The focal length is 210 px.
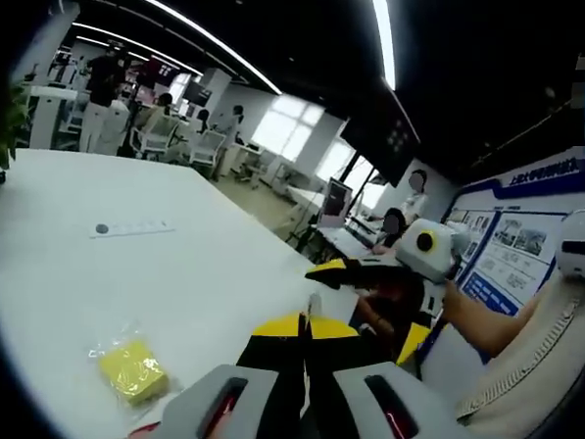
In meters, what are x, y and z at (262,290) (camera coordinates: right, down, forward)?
(-0.084, 0.193, 0.538)

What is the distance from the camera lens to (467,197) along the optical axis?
2742 millimetres

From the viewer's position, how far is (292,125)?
5.143m

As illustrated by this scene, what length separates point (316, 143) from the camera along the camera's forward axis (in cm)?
497.8

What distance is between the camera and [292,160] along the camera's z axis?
16.978 ft

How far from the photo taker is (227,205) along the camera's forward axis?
0.953 m

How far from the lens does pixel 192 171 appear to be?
110.7cm

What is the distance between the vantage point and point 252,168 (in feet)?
15.271

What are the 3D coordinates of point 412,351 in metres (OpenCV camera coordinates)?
(0.094, 0.107, 0.121)

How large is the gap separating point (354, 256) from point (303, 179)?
4.285 meters

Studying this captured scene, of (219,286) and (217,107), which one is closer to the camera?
(219,286)

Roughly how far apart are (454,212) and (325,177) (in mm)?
3070

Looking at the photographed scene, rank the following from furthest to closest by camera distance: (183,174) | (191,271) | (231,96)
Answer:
1. (231,96)
2. (183,174)
3. (191,271)

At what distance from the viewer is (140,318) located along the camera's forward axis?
0.863 ft

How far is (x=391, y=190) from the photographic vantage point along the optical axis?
4.279 m

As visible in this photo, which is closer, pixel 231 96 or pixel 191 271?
pixel 191 271

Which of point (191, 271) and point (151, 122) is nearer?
point (191, 271)

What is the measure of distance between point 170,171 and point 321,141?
4.567m

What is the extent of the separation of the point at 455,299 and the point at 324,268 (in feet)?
0.693

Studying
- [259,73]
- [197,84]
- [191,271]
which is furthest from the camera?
[259,73]

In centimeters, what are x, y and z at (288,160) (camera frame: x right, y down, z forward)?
(-11.0, -152.6, 520.5)

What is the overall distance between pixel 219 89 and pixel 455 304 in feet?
23.771
